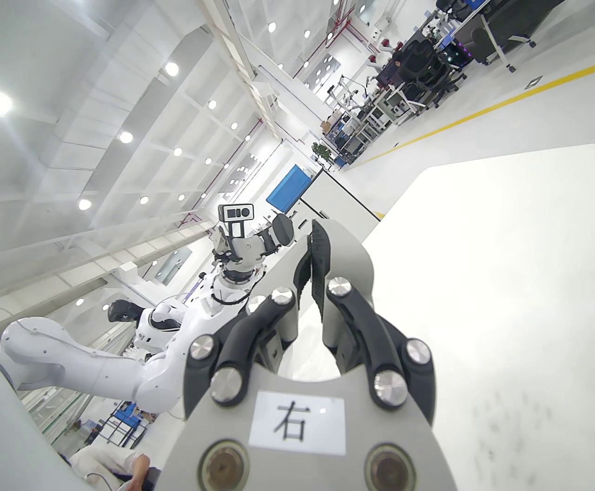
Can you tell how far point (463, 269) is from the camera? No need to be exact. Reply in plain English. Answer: Relative to the camera, point (463, 269) sits at a depth of 30 cm.
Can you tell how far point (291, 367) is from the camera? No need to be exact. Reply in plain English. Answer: Relative to the camera, point (291, 367) sits at a depth of 53 cm.
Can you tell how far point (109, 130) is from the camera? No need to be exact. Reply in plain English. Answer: Relative to the camera, point (109, 130) sits at a depth of 295 cm.
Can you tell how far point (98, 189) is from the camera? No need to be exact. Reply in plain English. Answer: Relative to the camera, point (98, 189) sits at a depth of 343 cm.
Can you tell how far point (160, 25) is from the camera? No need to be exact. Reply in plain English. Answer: Relative to the camera, point (160, 25) sits at a depth of 254 cm.
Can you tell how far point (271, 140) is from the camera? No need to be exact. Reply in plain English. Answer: Relative to the camera, point (271, 140) sits at a depth of 662 cm.
